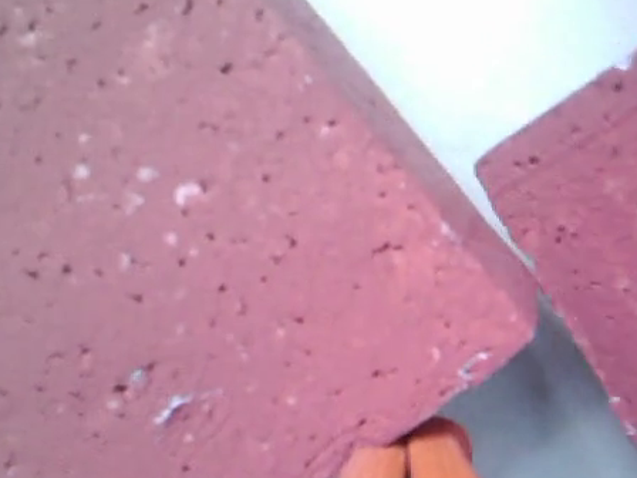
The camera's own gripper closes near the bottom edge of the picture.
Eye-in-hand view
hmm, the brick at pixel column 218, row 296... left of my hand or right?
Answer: Left
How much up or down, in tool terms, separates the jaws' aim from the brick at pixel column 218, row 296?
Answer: 0.035 metres up
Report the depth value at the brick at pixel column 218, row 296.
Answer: 0.102 metres
